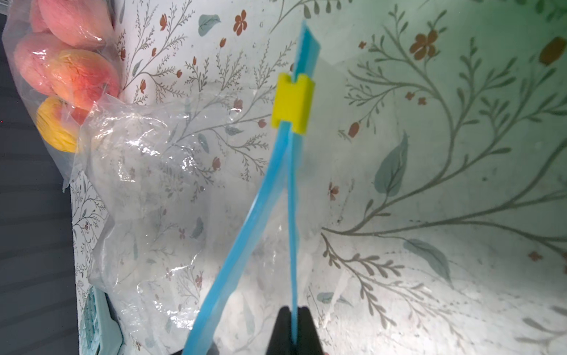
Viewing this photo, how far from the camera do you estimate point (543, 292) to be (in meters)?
0.09

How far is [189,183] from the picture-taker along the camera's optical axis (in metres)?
0.24

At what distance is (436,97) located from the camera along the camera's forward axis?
0.376ft

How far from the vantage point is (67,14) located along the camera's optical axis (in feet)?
0.99

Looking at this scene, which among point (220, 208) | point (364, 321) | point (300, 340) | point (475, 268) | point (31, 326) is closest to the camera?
point (300, 340)

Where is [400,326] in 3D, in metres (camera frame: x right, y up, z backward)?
(0.063, -0.075, -0.127)

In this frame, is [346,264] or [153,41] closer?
[346,264]

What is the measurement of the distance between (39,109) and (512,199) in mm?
487

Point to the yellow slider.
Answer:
(292, 103)

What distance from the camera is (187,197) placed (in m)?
0.24

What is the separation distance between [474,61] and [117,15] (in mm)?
424

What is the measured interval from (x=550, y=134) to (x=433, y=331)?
0.10 metres

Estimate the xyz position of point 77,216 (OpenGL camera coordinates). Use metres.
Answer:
(-0.386, -0.069, -0.481)

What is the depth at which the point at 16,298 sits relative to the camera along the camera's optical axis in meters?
0.48

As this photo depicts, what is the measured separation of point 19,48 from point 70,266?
1.339ft

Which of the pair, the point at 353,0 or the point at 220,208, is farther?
the point at 220,208

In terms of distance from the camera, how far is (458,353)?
0.362ft

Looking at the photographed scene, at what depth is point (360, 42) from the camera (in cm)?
13.8
